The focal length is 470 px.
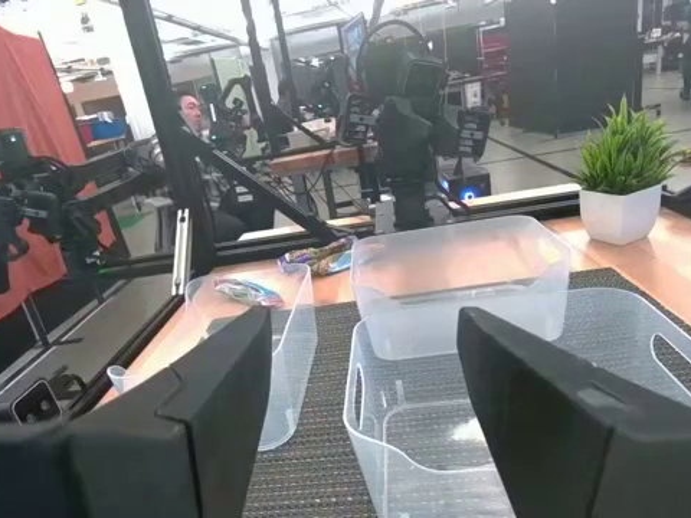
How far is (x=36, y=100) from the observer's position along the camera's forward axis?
2.33 meters

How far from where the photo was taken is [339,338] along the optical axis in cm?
50.2

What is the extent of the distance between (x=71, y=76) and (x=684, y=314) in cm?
389.5

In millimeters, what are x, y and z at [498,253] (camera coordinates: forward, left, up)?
(551, -177, 6)

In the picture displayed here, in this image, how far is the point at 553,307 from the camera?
42.0cm

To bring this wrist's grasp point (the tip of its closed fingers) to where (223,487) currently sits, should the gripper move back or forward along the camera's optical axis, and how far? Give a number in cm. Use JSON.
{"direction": "back", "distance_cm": 3.7}

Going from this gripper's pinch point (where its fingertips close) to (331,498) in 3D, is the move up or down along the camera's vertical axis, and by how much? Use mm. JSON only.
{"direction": "down", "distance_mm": 137}

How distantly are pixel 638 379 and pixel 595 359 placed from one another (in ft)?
0.10

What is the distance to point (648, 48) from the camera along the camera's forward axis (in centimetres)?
379.8

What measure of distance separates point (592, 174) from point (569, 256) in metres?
0.24

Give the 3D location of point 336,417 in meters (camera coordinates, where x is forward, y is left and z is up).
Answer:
(0.380, 0.008, -0.129)

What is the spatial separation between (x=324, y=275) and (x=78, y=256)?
455 mm

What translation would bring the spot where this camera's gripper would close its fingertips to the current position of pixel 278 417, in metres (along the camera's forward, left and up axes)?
(0.252, 0.058, -0.105)

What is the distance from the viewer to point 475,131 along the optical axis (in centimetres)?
59.5

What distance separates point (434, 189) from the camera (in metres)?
0.74

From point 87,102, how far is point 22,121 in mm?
1280

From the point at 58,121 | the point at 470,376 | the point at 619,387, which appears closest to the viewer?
the point at 619,387

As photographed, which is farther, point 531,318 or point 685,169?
point 685,169

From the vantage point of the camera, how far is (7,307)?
216.4cm

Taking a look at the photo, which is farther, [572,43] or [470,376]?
[572,43]

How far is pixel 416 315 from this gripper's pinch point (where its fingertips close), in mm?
321

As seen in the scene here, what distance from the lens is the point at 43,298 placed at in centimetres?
249.1

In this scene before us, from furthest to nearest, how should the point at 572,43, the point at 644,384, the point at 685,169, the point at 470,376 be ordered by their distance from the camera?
the point at 572,43 → the point at 685,169 → the point at 644,384 → the point at 470,376

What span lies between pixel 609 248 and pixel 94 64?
152.05 inches

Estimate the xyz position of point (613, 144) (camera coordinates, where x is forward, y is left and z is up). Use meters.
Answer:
(0.570, -0.320, 0.137)

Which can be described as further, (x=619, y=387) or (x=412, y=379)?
(x=412, y=379)

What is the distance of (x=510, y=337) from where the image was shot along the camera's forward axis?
0.09 metres
